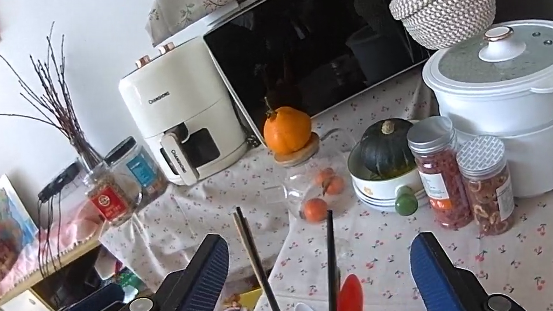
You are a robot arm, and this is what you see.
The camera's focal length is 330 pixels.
larger camera distance the squash located at (287, 130) or the red spoon: the squash
the squash located at (287, 130) aperture needed: 3.0 inches
